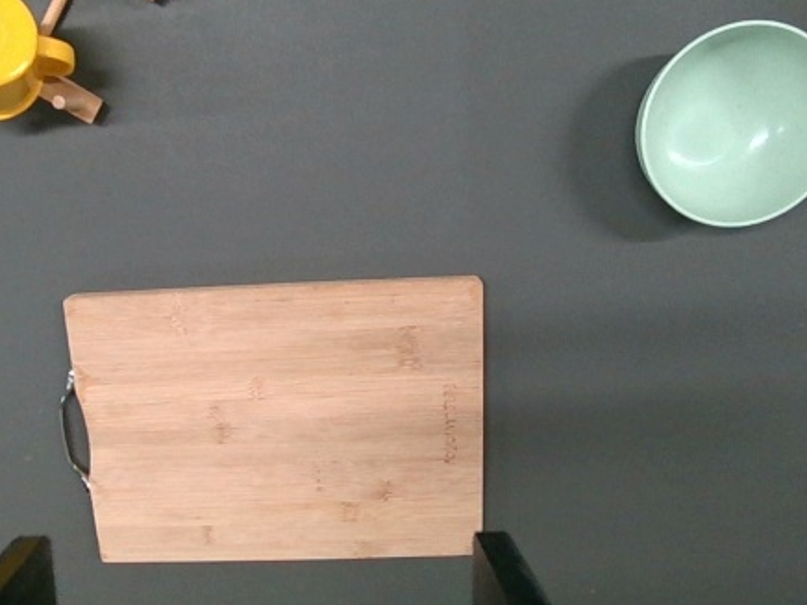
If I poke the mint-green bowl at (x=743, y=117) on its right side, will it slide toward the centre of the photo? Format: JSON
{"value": "yes"}

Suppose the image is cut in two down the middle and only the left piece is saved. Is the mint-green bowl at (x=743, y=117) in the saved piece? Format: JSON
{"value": "no"}

